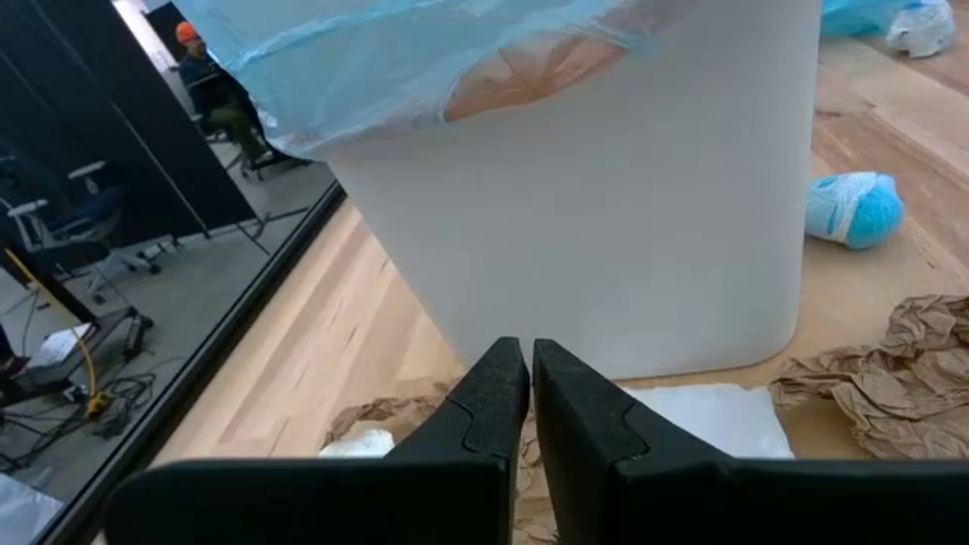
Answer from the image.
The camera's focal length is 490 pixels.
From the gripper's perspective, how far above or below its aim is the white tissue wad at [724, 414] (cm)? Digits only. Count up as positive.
-7.3

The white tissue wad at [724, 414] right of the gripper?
yes

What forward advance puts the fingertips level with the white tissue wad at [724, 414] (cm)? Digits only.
8.4

